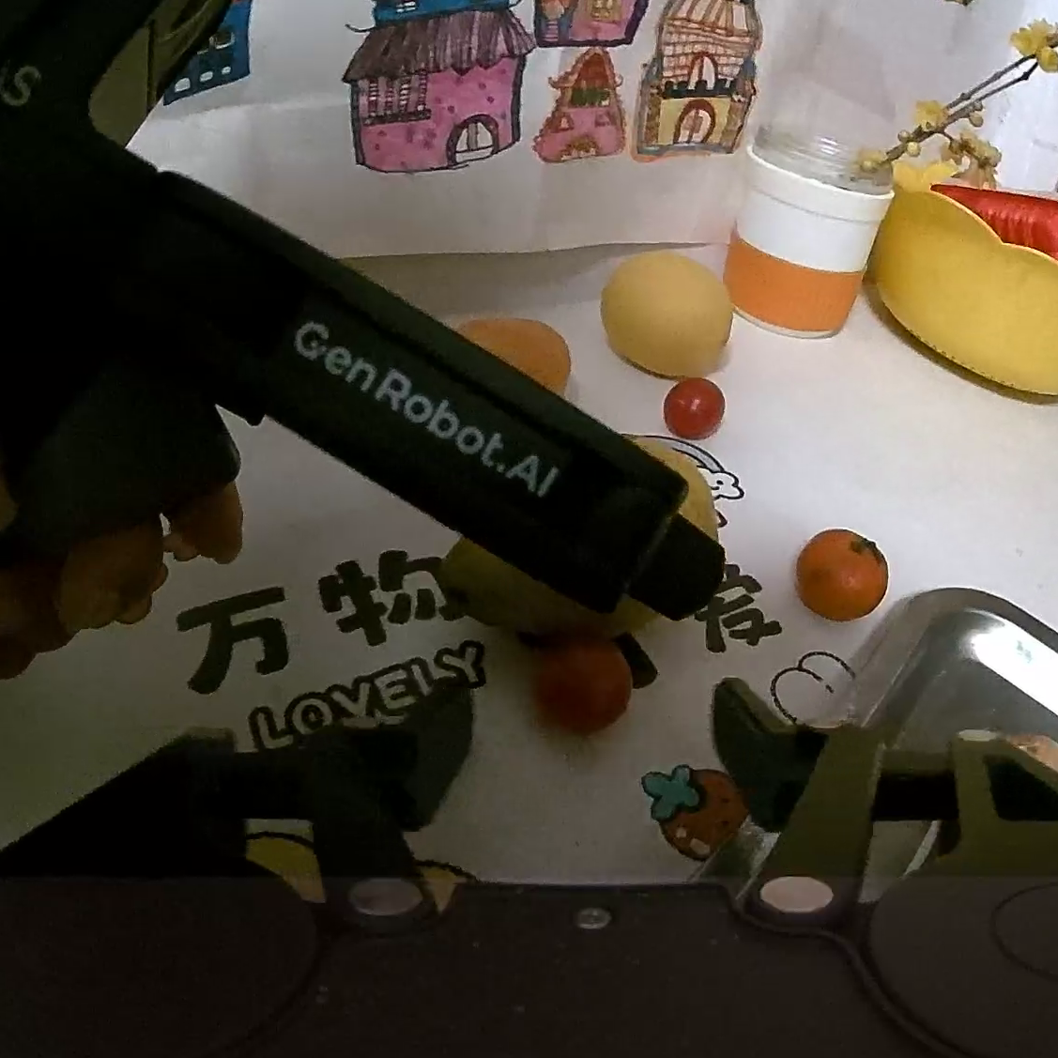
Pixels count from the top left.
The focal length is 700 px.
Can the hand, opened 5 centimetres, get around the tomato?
Yes
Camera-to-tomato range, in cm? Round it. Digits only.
17
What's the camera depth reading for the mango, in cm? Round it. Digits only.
17
